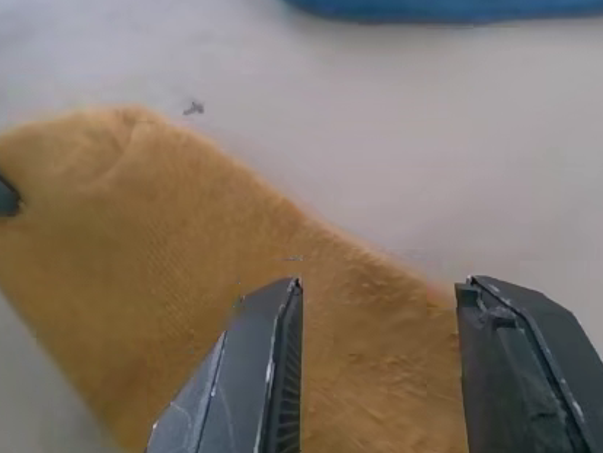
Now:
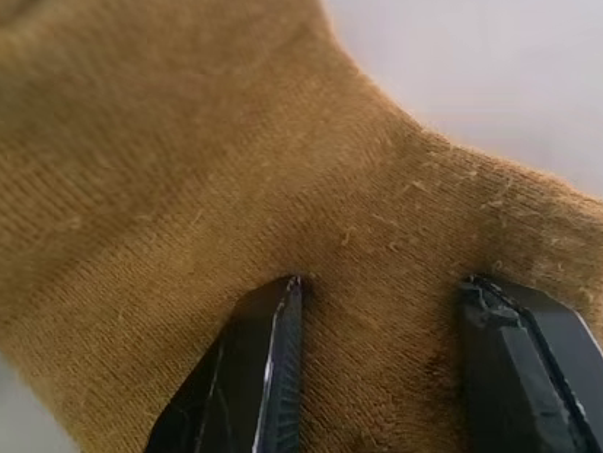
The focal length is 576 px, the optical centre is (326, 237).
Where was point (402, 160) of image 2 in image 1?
[387, 306]
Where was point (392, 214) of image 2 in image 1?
[379, 347]
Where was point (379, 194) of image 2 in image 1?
[370, 331]
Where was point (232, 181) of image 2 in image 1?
hidden
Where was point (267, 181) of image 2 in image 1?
hidden
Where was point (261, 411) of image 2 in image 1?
on the gripper
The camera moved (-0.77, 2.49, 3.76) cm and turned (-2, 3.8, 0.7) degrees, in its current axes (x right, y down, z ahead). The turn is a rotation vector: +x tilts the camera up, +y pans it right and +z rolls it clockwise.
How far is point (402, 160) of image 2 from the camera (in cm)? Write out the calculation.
Same point in image 1: (387, 306)
Lens distortion: small
With the camera's turn undone = (387, 306) rotated by (2, -3.8, -0.7) degrees = (349, 285)
Shift in y = 285 - 160 = 125 px
Pixels from centre = 285 - 237 = 48 px
Depth = (focal length * move down - pixels from centre * move ahead) / shift = (576 * 2.49 - 48 * 3.76) / 125 = (1434.24 - 180.48) / 125 = 1253.76 / 125 = 10.0 cm
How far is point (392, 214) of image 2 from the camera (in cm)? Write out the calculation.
Same point in image 1: (379, 347)
Lens distortion: small
With the camera's turn undone = (379, 347) rotated by (2, -3.8, -0.7) degrees = (342, 325)
Shift in y = 325 - 214 = 111 px
Pixels from centre = 325 - 237 = 88 px
Depth = (focal length * move down - pixels from centre * move ahead) / shift = (576 * 2.49 - 88 * 3.76) / 111 = (1434.24 - 330.88) / 111 = 1103.36 / 111 = 9.9 cm
